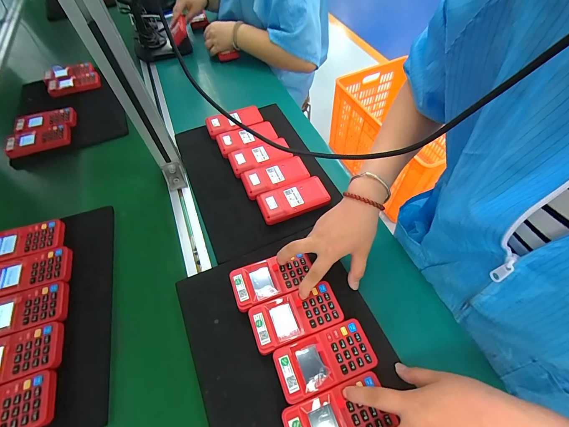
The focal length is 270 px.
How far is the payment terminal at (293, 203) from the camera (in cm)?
49.1
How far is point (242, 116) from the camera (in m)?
0.601
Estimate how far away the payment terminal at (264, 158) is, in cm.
55.5
